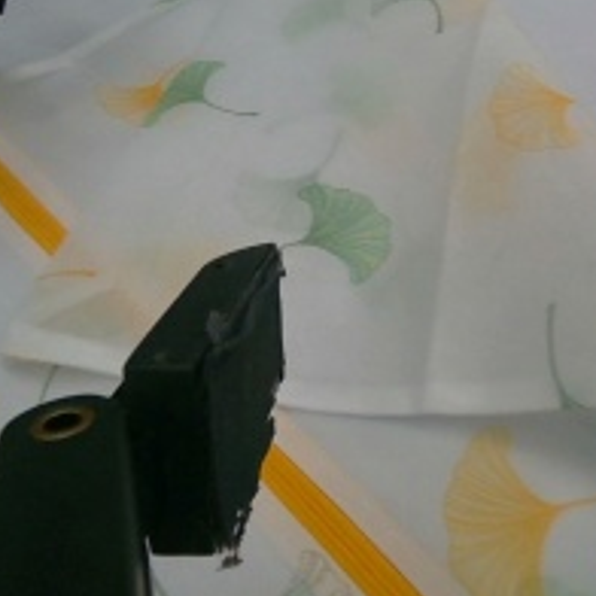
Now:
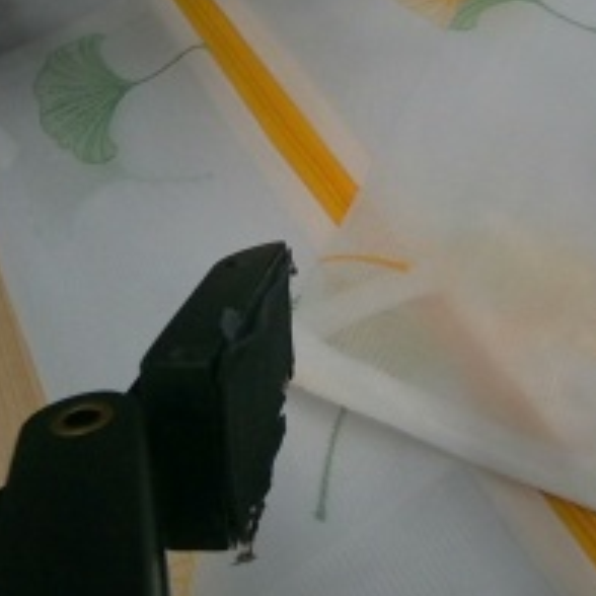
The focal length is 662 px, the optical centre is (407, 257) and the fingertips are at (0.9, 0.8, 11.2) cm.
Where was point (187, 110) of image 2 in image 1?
out of view
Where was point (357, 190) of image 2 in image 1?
[66, 233]
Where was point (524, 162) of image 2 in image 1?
[185, 200]
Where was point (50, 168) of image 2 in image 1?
out of view
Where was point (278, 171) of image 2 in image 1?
[12, 232]
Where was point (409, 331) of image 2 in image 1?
[97, 310]
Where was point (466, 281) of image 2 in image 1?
[140, 277]
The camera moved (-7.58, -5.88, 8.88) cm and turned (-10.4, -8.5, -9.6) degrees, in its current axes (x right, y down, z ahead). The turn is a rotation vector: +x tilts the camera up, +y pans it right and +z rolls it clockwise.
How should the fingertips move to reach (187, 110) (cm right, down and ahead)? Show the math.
Same point in image 1: out of view, so can't triangulate
Estimated depth ~ 21.4 cm
Right of the camera = (x - centre x) * depth / focal length = (187 - 407) * 21.4 / 662 = -7.1 cm
Down from the camera = (y - centre y) * depth / focal length = (110 - 257) * 21.4 / 662 = -4.8 cm
From the fingertips = (right, down, depth) - fingertips = (-7.1, -4.8, 21.4) - (0.9, 0.8, 11.2) = (-8.0, -5.6, 10.2) cm
Between the fingers? no
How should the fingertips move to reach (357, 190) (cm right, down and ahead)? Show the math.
Same point in image 1: (66, 233)
Lens distortion: small
Without the rotation = (66, 233) rotated by (10.4, 8.5, 9.6) degrees = (192, 69)
Shift in x = 192 - 357 = -165 px
Pixels from centre = 192 - 407 = -215 px
Depth = (focal length * move right - pixels from centre * move ahead) / shift = (662 * (-7.58) - (-215) * 8.88) / (-165) = (-5017.96 - (-1909.2)) / (-165) = -3108.76 / (-165) = 18.8 cm
Right of the camera = (x - centre x) * depth / focal length = (357 - 407) * 18.8 / 662 = -1.4 cm
Down from the camera = (y - centre y) * depth / focal length = (190 - 257) * 18.8 / 662 = -1.9 cm
From the fingertips = (right, down, depth) - fingertips = (-1.4, -1.9, 18.8) - (0.9, 0.8, 11.2) = (-2.3, -2.7, 7.6) cm
Between the fingers? no
